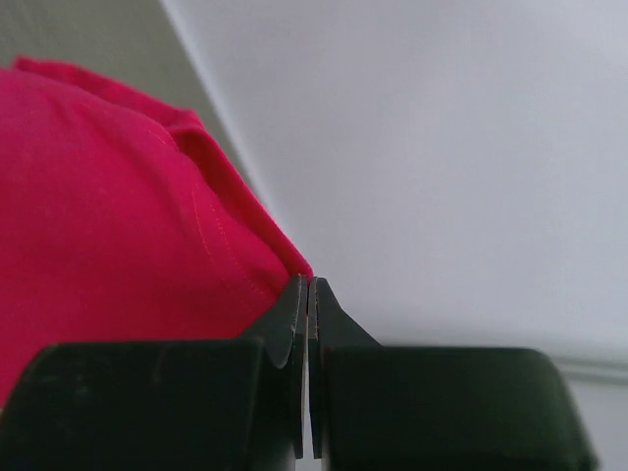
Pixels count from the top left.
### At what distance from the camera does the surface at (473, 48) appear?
42.9cm

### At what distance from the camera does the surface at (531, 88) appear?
43.1cm

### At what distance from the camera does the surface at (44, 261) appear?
20.6cm

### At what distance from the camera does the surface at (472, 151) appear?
49.6cm

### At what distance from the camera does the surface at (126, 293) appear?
21.2cm

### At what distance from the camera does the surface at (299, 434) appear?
7.3cm

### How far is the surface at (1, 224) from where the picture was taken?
19.6cm

